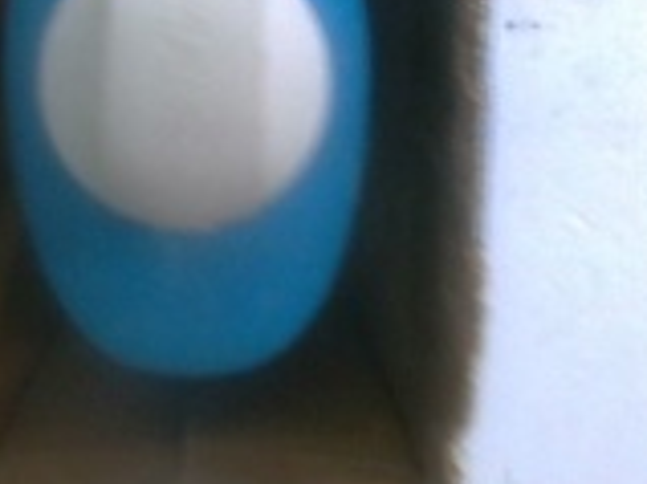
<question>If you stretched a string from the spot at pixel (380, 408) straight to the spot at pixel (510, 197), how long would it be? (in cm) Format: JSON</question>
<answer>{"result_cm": 16.2}</answer>
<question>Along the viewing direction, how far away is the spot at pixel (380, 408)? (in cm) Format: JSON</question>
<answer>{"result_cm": 16.1}</answer>
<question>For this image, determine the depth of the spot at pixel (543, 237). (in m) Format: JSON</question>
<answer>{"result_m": 0.312}</answer>
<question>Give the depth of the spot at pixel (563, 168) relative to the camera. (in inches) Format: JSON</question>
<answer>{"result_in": 12.1}</answer>
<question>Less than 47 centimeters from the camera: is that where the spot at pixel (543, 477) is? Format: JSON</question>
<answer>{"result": true}</answer>
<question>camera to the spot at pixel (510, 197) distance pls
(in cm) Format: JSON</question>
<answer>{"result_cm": 30.8}</answer>
